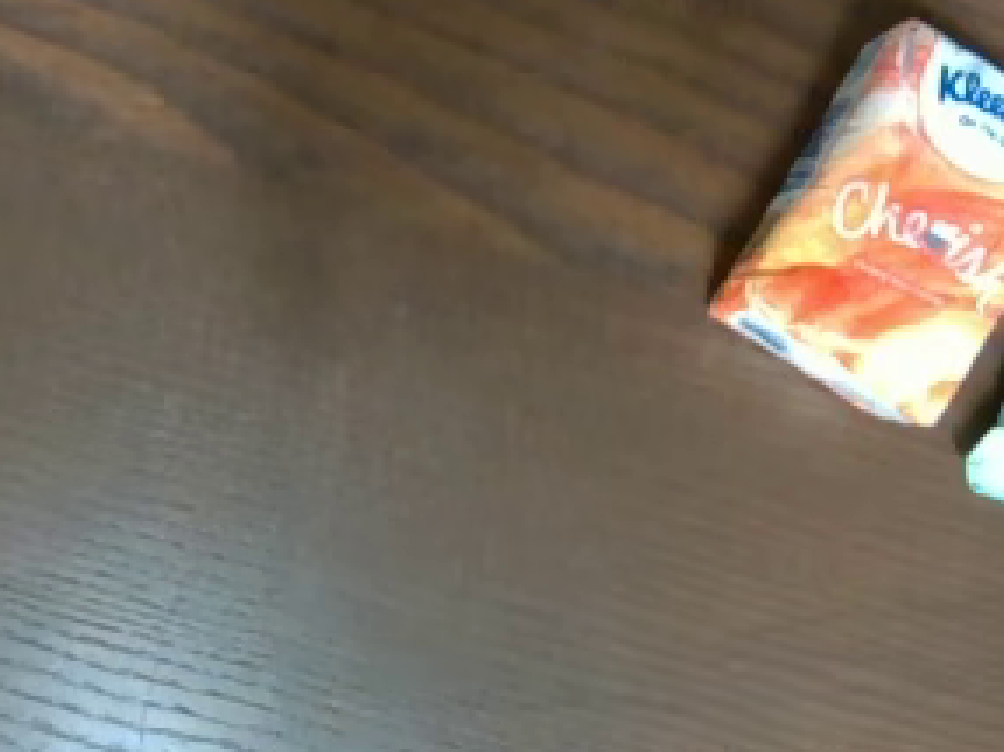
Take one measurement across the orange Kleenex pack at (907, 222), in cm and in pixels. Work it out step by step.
Real span: about 7.3 cm
Edge pixels: (814, 374), (999, 74)
Span in the image = sqrt((999 - 814)^2 + (374 - 74)^2) = 352 px
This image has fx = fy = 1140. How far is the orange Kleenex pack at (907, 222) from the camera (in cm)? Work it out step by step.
Depth = focal length * real span / span in the image = 1140 * 7.3 / 352 = 23.6 cm
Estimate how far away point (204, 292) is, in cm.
26.5
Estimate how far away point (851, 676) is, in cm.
28.2
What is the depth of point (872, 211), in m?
0.242
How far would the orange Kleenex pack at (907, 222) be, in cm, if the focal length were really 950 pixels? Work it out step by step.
Depth = focal length * real span / span in the image = 950 * 7.3 / 352 = 19.7 cm
